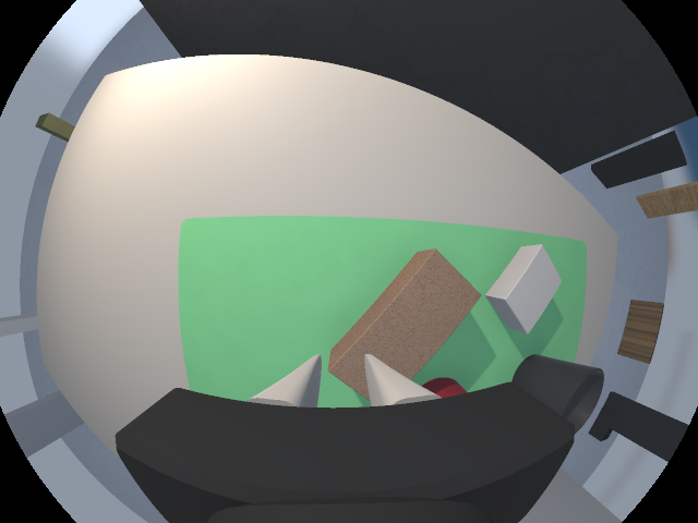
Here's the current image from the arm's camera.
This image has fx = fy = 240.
Wrist camera up/down from the gripper axis toward the box seen at (x=406, y=320):
up
end effector tip to the box seen at (x=525, y=288) distance:
20 centimetres
fingertips → the spot at (x=220, y=142):
27 centimetres
